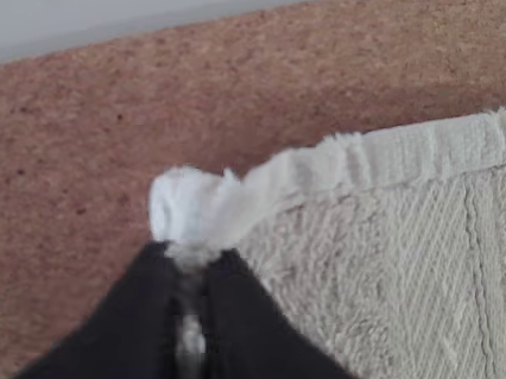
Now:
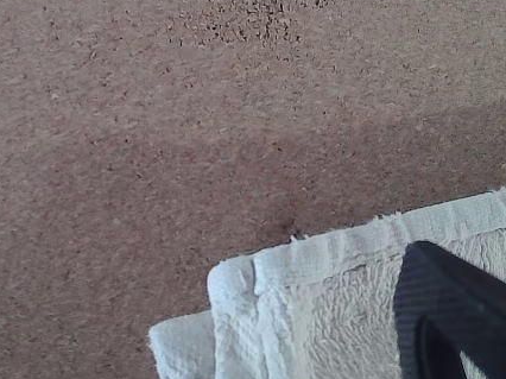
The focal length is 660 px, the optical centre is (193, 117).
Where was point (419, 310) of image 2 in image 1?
on the gripper
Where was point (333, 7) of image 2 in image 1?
out of view
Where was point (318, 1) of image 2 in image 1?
out of view
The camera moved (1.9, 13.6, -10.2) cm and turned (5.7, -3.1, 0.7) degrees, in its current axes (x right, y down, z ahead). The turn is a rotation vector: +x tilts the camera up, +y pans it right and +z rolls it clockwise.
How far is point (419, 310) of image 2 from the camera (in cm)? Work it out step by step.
In image 1: it moves with the camera, so can't triangulate
Depth ≈ 8.6 cm
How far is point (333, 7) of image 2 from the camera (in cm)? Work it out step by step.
In image 1: out of view, so can't triangulate
Depth ≈ 19.5 cm
